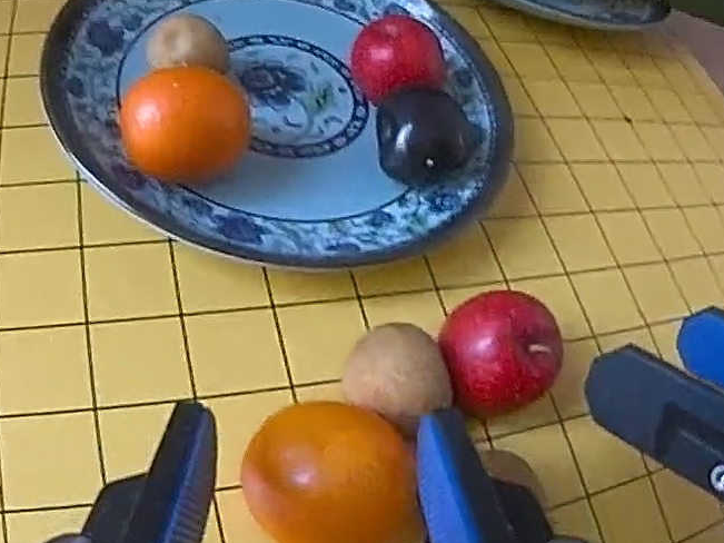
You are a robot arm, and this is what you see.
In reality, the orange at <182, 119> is 0.03 m wide.
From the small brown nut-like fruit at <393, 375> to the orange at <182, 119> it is 0.08 m.
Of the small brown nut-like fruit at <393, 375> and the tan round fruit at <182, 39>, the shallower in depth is the small brown nut-like fruit.
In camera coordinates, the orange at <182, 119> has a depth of 0.16 m.
